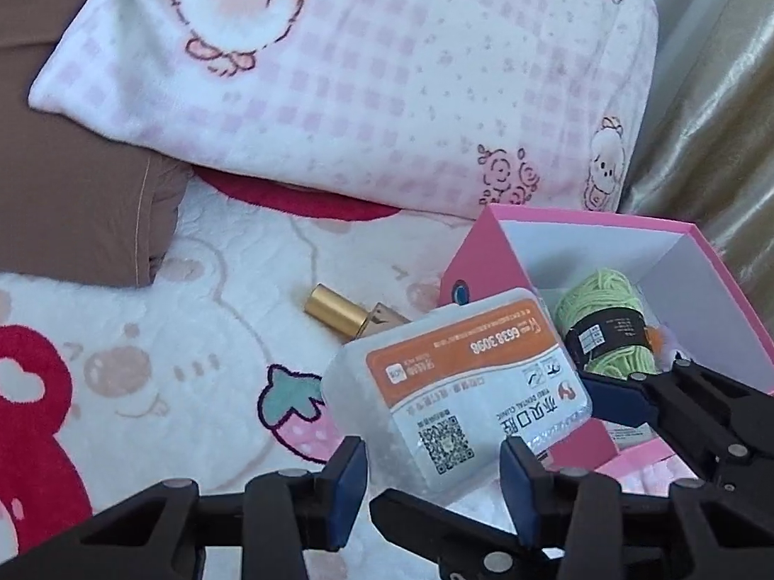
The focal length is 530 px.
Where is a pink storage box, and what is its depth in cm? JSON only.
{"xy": [543, 251], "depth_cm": 46.6}
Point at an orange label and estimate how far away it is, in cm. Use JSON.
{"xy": [508, 334], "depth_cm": 19.2}
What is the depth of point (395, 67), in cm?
41.6
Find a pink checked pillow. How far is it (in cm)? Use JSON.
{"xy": [441, 49], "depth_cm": 43.8}
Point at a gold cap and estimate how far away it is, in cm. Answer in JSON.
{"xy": [327, 306], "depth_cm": 39.2}
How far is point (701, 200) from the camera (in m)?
0.78
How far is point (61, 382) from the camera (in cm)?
28.3
